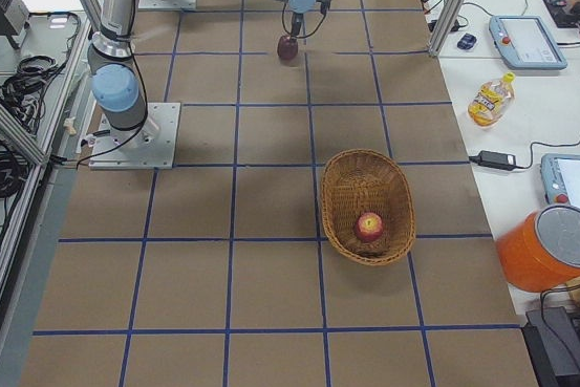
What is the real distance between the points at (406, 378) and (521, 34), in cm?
139.0
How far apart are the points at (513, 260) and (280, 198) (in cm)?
63.5
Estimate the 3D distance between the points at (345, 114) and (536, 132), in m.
0.673
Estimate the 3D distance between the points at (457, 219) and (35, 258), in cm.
188.3
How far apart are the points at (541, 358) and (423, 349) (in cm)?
27.3
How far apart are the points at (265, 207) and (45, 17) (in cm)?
233.5
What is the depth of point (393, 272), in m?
1.015
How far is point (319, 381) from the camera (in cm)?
89.1
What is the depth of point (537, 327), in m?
0.943
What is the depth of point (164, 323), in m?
0.955
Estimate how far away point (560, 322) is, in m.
0.939
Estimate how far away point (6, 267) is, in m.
1.721
